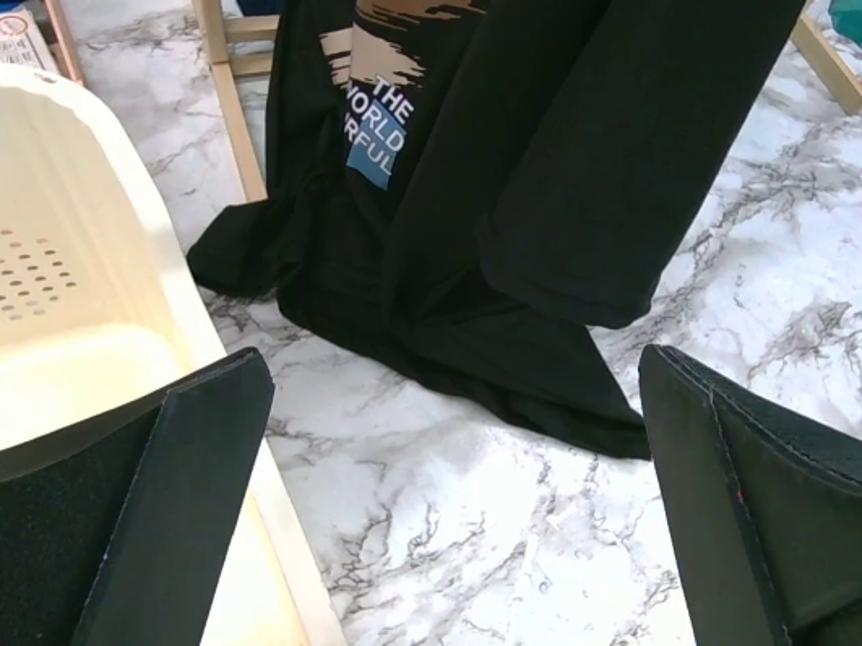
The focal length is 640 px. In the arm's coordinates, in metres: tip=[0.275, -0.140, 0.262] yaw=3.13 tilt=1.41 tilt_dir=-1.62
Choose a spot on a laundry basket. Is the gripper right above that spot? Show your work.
Laundry basket: pixel (83, 317)
Spot straight below the gripper: (369, 535)
Gap right in the image ≈ -0.169 m
Gap up in the image ≈ 0.103 m
Image right, in the arm's axes = (cos(yaw), sin(yaw)) = (cos(3.13), sin(3.13)) = (-1.000, 0.012)
Image up, in the arm's axes = (-sin(yaw), cos(yaw)) = (-0.012, -1.000)
Move = gap right * image right + gap up * image up = -0.169 * (-1.000, 0.012) + 0.103 * (-0.012, -1.000) = (0.168, -0.105) m
Goal = tip + move = (0.275, -0.140) + (0.168, -0.105) = (0.443, -0.245) m
Distance to move = sqrt(0.168^2 + (-0.105)^2) = 0.198 m
Lined up (within 0.02 m)? 0.198 >= 0.02, so no
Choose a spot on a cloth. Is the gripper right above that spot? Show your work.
Cloth: pixel (520, 68)
Spot straight below the gripper: (369, 535)
Gap right in the image ≈ 0.031 m
Gap up in the image ≈ 0.147 m
Image right, in the arm's axes = (cos(yaw), sin(yaw)) = (cos(3.13), sin(3.13)) = (-1.000, 0.012)
Image up, in the arm's axes = (-sin(yaw), cos(yaw)) = (-0.012, -1.000)
Move = gap right * image right + gap up * image up = 0.031 * (-1.000, 0.012) + 0.147 * (-0.012, -1.000) = (-0.033, -0.147) m
Goal = tip + move = (0.275, -0.140) + (-0.033, -0.147) = (0.242, -0.287) m
Distance to move = sqrt((-0.033)^2 + (-0.147)^2) = 0.151 m
Lined up (within 0.02 m)? 0.151 >= 0.02, so no
